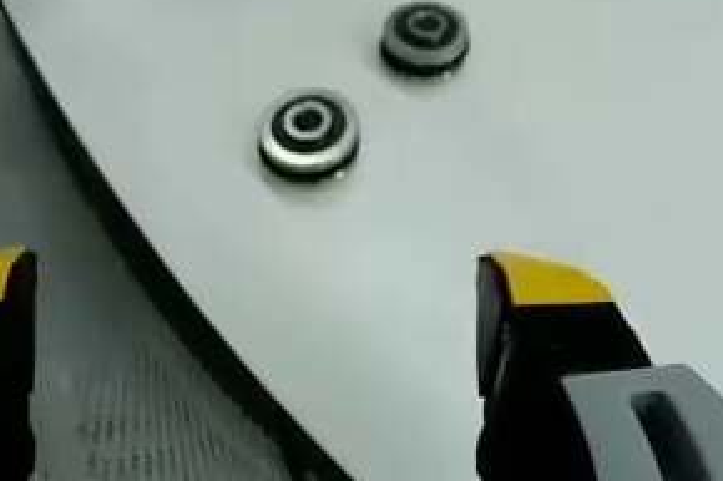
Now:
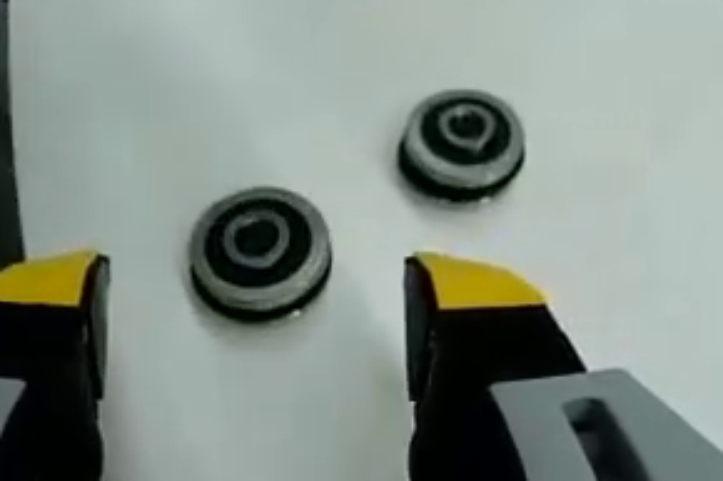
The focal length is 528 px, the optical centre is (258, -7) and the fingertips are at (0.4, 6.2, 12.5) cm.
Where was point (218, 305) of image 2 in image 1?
[283, 172]
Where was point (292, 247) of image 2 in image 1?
[333, 124]
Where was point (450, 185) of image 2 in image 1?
[421, 65]
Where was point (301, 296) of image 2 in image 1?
[344, 158]
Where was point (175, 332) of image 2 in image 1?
[256, 205]
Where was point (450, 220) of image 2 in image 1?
[425, 92]
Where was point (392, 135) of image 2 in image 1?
[373, 39]
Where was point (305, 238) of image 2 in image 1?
[340, 117]
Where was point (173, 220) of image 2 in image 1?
[234, 124]
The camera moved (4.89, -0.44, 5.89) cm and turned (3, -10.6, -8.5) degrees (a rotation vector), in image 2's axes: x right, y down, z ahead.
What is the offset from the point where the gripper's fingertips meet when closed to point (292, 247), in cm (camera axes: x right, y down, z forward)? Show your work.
Match in image 1: (333, 124)
Lens distortion: noticeable, but triangulation still works here
With the camera's turn undone = (333, 124) rotated by (-3, 10.6, 8.5) degrees = (414, 178)
Disparity in x = 414 - 292 = 122 px
Pixels from centre = 414 - 258 = 156 px
Depth = (focal length · move right - pixels from centre · move ahead) / disparity = (528 · 4.89 - 156 · 5.89) / 122 = (2581.92 - 918.84) / 122 = 1663.08 / 122 = 13.6 cm
Right of the camera ≈ 1.0 cm
Down from the camera ≈ 7.1 cm
Offset = (right, down, depth) - fingertips = (1.0, 7.1, 13.6) - (0.4, 6.2, 12.5) = (0.6, 0.9, 1.1) cm
If I closed now, would that point be between the fingertips? maybe
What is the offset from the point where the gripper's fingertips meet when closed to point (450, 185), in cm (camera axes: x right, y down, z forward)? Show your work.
Match in image 1: (421, 65)
Lens distortion: too large to triangulate
Depth ≈ 15.3 cm
Right of the camera ≈ 6.1 cm
Down from the camera ≈ 6.1 cm
Offset = (right, down, depth) - fingertips = (6.1, 6.1, 15.3) - (0.4, 6.2, 12.5) = (5.7, -0.1, 2.8) cm
If I closed now, would that point be between the fingertips? no
